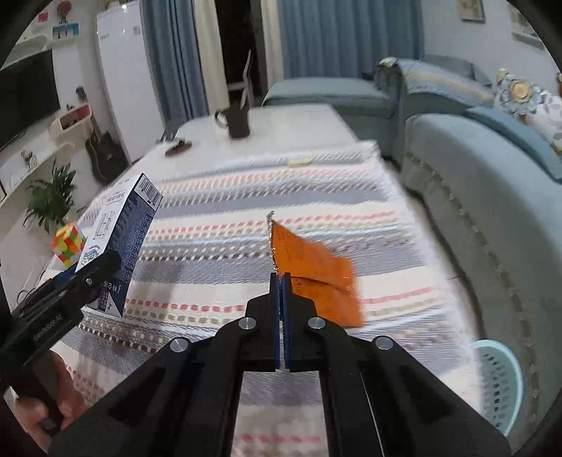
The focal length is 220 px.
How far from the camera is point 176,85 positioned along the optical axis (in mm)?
1681

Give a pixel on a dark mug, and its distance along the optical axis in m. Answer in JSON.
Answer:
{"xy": [239, 121], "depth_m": 0.555}

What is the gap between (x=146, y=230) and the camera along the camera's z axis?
0.574ft

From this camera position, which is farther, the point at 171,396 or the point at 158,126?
the point at 158,126

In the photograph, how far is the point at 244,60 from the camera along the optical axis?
2.344 meters

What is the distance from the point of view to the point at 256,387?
143mm

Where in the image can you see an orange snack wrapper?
(312, 270)

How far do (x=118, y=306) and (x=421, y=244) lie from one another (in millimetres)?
330

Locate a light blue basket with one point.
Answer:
[498,383]

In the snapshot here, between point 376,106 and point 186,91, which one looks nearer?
point 376,106

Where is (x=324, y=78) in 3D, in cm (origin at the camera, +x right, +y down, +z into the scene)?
(38.3, -132.0, 154.1)

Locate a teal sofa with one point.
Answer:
(492,196)

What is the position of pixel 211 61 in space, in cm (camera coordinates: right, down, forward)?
(-66.6, -162.5, 156.7)

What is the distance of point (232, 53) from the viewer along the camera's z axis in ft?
7.273

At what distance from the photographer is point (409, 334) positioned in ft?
0.515

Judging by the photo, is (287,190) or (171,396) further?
(287,190)

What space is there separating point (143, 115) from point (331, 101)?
1.706 m

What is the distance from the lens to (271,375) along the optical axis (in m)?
0.150

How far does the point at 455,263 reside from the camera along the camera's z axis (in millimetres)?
623

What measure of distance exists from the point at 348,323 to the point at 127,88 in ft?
7.389

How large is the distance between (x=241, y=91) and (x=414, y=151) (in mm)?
2794
